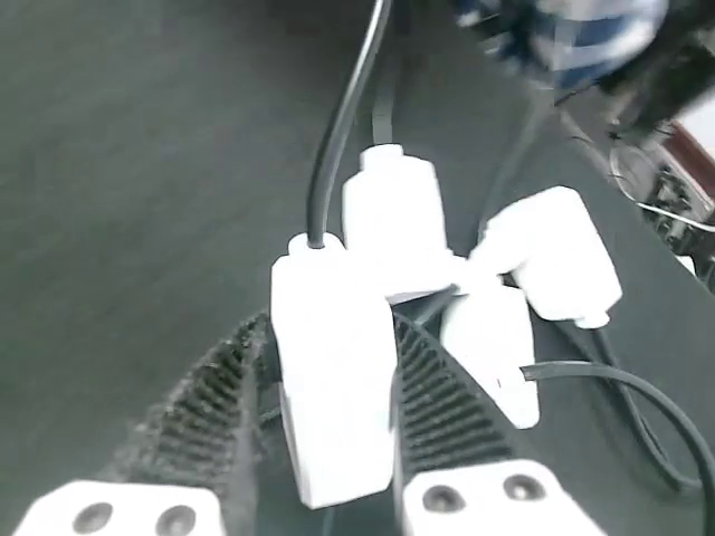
Express the location of the white plug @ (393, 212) relative to the camera as a 3D vector in cm, with the axes being x right, y down, z forward.
Answer:
[1.6, -1.9, 18.7]
